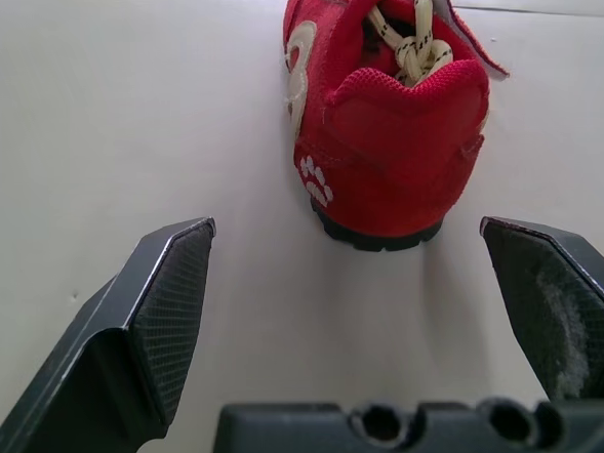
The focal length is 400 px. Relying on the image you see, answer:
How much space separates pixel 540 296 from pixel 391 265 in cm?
6.0

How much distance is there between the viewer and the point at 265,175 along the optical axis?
157 millimetres

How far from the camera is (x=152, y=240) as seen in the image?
0.079 m

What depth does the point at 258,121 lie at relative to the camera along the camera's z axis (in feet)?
0.572

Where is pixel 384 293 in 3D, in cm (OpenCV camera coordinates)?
(2.6, 2.1, 12.8)

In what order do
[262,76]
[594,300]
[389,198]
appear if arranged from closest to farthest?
[594,300]
[389,198]
[262,76]

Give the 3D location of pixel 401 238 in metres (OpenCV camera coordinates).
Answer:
(0.034, 0.004, 0.136)

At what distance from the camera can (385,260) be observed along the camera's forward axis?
134 mm

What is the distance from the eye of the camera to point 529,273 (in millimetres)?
80

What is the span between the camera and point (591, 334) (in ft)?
0.204

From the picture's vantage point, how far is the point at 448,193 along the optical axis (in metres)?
0.114

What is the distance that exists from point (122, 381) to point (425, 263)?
0.100 metres

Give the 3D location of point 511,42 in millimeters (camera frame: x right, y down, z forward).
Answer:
(111, -98, 207)

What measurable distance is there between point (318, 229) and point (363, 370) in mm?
50

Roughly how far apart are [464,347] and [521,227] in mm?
48

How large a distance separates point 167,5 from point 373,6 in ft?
0.536

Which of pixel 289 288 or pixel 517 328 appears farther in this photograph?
pixel 289 288

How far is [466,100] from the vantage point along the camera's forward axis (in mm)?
93

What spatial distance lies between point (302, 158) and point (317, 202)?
1.5 centimetres

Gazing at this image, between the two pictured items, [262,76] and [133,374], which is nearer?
[133,374]

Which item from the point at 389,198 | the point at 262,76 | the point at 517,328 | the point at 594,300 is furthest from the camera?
the point at 262,76

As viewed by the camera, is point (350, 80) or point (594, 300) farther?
point (350, 80)

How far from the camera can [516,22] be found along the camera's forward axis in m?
0.217
